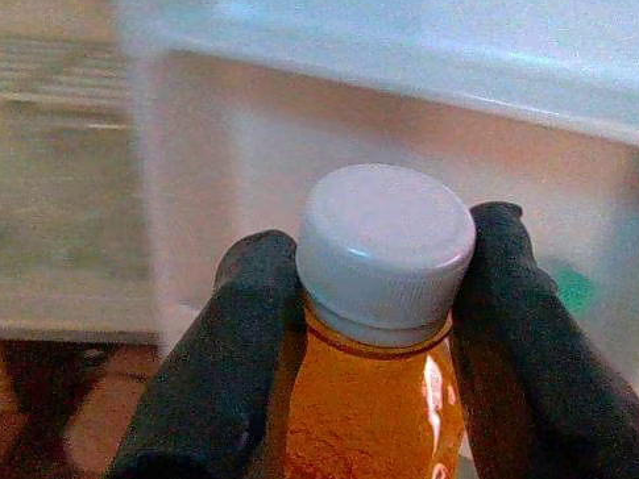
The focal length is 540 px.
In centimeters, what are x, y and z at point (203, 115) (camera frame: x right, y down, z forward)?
(-7.8, -8.4, 36.0)

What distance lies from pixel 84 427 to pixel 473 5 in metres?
0.565

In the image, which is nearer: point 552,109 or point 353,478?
point 353,478

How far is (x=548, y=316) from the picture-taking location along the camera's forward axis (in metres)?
0.068

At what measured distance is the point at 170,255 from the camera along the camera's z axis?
1.298 ft

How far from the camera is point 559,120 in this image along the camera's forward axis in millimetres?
218

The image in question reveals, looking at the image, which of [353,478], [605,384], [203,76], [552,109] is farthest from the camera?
[203,76]

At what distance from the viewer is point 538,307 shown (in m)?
0.069

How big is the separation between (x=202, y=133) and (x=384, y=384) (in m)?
0.308

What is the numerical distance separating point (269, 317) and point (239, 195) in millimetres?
358

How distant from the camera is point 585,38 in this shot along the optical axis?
24.8cm

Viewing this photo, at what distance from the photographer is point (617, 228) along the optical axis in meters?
0.279

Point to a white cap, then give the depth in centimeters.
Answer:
(385, 241), 7.7 centimeters

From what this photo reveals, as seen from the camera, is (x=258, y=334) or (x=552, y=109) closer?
(x=258, y=334)

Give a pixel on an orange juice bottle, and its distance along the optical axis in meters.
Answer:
[370, 421], 0.096 meters

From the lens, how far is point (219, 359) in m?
0.063

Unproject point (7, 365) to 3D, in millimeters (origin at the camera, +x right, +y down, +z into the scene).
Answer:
(-397, 160, 690)

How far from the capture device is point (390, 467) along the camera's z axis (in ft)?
0.333

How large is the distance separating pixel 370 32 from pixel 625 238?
7.04 inches
